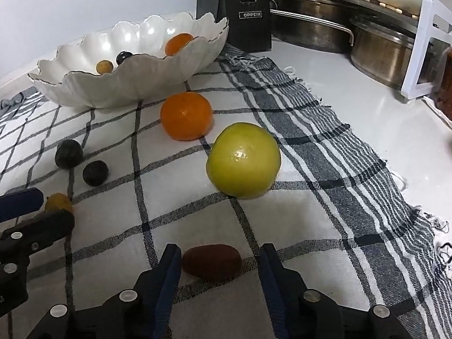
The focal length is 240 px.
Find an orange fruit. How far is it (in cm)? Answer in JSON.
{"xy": [186, 115], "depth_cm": 19.0}
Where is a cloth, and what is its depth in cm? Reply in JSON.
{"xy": [334, 215], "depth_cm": 15.1}
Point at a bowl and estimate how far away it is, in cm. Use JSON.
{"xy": [68, 78], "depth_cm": 17.9}
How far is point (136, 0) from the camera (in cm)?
36.6
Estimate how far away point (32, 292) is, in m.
0.12
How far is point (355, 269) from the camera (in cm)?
12.3
